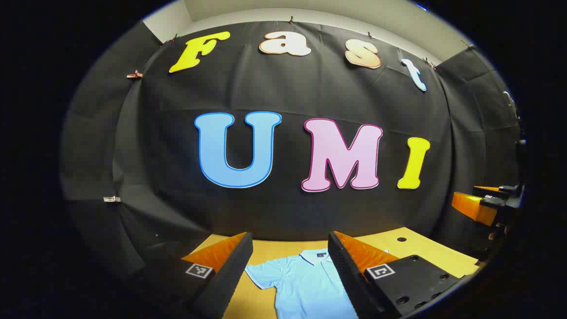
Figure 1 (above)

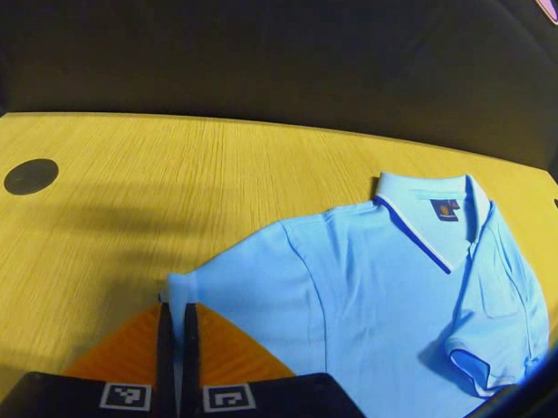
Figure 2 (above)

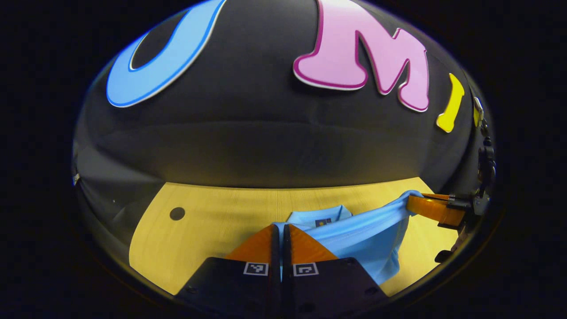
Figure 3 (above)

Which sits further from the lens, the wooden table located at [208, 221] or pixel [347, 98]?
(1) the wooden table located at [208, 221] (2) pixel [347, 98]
1
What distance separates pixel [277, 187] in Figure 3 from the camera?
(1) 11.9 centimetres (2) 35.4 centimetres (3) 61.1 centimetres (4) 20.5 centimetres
2
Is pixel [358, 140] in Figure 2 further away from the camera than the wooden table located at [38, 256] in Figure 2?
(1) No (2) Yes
2
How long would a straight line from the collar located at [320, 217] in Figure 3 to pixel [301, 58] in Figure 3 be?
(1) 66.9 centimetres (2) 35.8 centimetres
2
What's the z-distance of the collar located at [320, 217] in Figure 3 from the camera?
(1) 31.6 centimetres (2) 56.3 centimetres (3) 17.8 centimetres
1
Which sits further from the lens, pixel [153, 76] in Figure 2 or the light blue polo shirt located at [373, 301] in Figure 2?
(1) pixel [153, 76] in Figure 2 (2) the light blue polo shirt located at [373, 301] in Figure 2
1
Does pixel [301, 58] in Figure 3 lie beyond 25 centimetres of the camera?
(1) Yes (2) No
2
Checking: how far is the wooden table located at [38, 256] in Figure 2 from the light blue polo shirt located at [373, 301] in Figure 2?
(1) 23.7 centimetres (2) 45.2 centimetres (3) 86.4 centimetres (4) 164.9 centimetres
1
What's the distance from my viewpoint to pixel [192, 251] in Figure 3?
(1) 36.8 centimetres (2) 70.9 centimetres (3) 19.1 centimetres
3
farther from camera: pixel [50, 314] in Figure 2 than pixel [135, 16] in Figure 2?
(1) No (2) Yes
1
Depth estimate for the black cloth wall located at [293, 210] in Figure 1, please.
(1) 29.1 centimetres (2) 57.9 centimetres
2
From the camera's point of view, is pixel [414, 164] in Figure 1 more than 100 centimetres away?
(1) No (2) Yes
1
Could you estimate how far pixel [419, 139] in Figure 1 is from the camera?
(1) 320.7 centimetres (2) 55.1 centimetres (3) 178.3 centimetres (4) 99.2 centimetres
2
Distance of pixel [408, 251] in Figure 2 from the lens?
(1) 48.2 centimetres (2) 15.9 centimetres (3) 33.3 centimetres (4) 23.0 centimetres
4
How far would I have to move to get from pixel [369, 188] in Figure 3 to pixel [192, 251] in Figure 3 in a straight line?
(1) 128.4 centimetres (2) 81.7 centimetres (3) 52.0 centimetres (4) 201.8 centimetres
3
